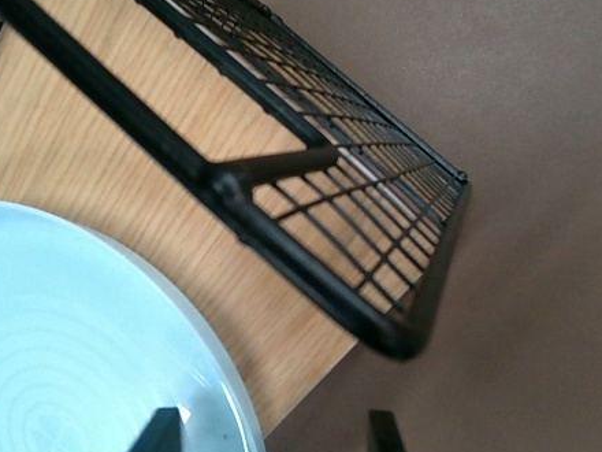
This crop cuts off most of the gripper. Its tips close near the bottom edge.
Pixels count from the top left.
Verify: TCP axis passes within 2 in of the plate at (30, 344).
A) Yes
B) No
B) No
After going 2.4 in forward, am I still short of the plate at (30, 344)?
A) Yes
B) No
B) No
